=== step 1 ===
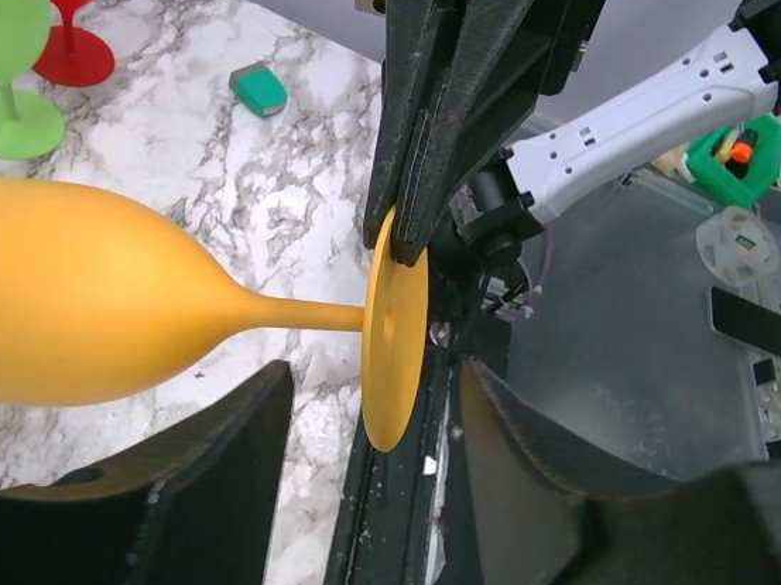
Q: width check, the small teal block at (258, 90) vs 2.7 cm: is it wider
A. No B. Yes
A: B
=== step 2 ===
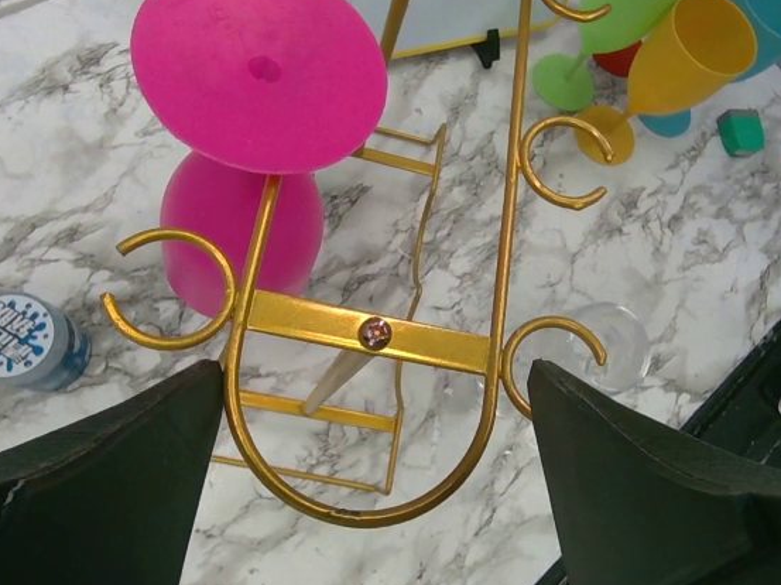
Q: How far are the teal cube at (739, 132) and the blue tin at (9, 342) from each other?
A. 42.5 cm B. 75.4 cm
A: B
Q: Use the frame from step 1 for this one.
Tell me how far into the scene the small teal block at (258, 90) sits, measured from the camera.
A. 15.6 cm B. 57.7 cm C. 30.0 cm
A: B
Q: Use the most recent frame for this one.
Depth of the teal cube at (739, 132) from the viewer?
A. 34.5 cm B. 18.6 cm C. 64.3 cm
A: C
